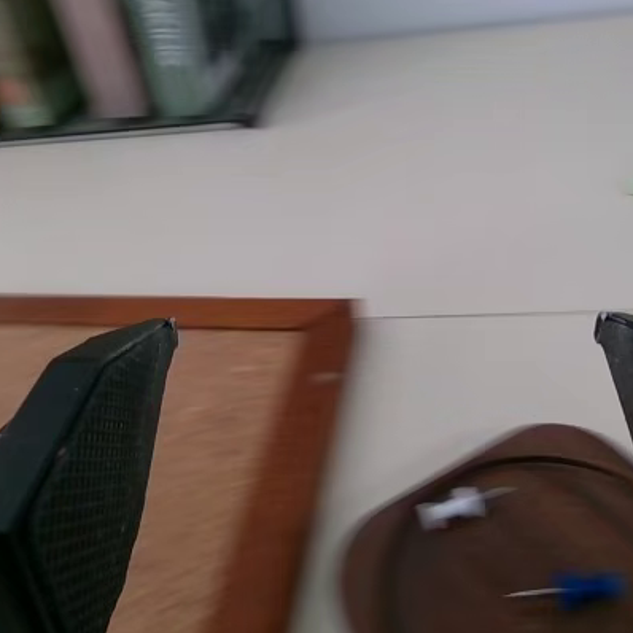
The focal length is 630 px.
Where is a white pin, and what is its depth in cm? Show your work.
Location: (455, 506)
Opposite edges: (419, 517), (509, 490)
Size in the image = √((509 - 419)² + (517 - 490)²) = 94 px
Real size ≈ 2.6 cm
Distance from the camera = focal length × real size / size in the image = 630 × 2.6 / 94 = 17.4 cm
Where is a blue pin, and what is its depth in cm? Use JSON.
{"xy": [573, 589], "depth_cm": 14.7}
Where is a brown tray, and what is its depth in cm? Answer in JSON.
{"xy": [539, 549], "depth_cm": 15.7}
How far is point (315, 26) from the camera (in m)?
0.552
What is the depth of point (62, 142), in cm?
44.6
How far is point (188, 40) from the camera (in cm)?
41.3
